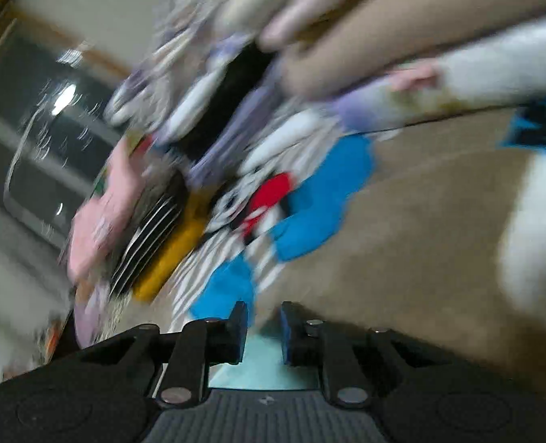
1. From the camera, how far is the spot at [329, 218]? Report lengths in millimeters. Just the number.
174
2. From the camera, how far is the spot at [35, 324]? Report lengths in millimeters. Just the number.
1694
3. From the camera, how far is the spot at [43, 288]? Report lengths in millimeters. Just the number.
1521
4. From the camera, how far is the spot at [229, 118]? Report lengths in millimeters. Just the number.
332
